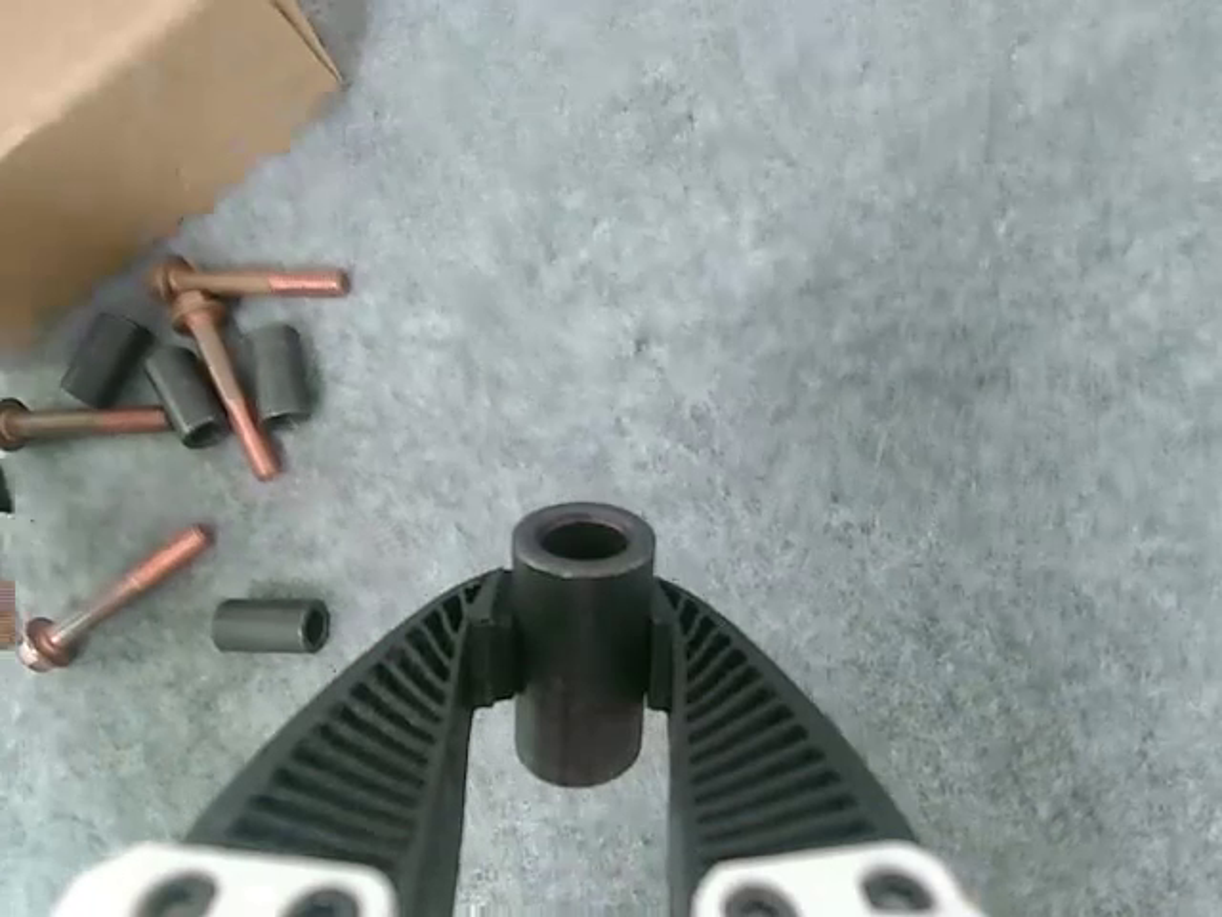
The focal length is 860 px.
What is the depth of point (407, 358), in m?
0.310
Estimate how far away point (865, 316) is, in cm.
28.0
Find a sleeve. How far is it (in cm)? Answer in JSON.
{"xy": [583, 679], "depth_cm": 12.2}
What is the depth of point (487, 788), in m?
0.272
